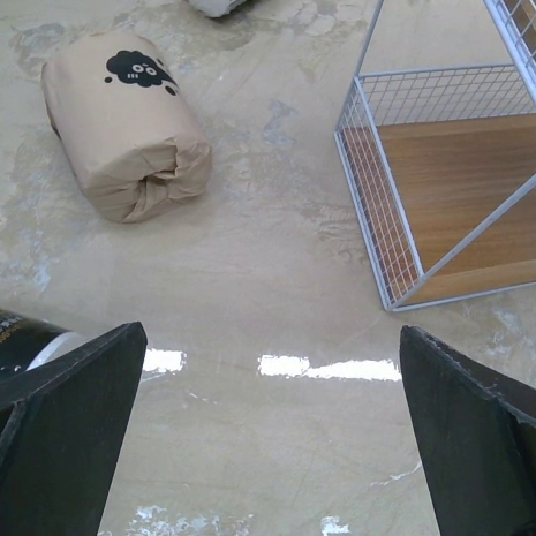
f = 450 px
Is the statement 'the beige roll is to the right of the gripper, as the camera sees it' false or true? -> false
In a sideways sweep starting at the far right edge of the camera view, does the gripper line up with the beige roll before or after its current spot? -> after
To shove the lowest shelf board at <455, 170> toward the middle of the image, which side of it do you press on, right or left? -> right
